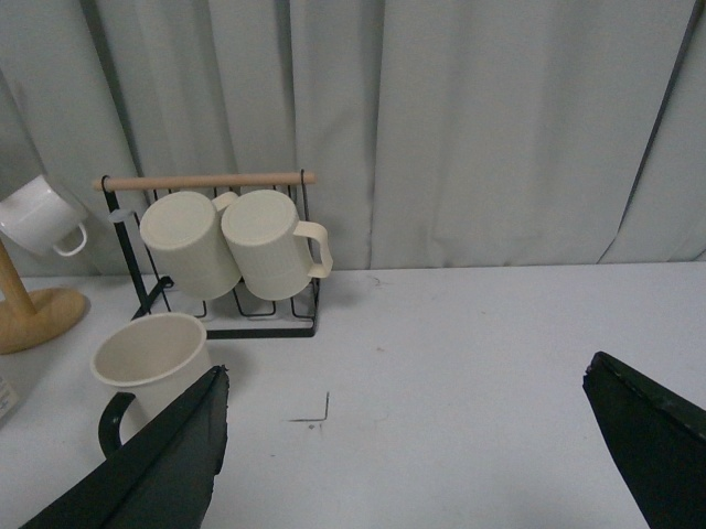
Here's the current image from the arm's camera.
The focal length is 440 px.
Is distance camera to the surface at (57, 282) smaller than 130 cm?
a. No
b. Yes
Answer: b
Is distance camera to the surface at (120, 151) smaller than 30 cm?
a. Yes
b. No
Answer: b
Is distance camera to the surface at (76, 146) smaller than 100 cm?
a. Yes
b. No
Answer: a
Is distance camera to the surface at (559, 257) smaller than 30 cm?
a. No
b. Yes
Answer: a
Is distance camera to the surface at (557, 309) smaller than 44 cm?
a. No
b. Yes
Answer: a
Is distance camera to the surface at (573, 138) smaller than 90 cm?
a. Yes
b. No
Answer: a
